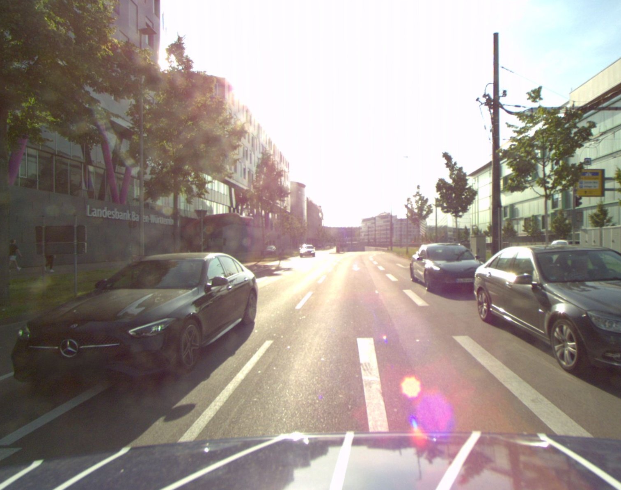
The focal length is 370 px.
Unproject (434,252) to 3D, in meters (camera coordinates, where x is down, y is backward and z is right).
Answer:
(0.25, -12.10, 4.24)

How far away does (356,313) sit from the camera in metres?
8.79

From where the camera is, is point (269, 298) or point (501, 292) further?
point (269, 298)

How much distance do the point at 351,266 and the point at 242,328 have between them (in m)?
18.3

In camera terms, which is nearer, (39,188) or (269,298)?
(269,298)

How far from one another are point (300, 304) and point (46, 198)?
2349cm

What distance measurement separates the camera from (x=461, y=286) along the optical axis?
10.1 meters

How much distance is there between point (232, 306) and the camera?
657cm

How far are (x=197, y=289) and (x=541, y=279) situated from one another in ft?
17.8

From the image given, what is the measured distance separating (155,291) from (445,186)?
1771 centimetres

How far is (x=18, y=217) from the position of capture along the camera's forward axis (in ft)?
79.9

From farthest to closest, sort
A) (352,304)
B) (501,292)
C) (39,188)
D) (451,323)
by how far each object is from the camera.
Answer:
(39,188) → (352,304) → (451,323) → (501,292)

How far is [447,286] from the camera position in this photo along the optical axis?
33.5ft

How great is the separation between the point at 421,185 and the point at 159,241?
88.1ft

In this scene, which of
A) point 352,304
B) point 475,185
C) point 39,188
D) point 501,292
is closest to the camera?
point 501,292

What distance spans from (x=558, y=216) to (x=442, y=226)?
17.9 m

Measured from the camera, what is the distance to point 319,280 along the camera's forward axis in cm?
1687

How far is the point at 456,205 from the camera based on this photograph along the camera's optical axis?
2018 centimetres

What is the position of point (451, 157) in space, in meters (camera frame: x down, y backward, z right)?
(-5.02, -20.75, 8.27)

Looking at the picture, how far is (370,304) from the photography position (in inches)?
388

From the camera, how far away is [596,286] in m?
5.11

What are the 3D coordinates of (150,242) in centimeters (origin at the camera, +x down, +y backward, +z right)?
(-17, -3849, -1524)

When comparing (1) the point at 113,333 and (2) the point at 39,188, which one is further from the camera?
(2) the point at 39,188
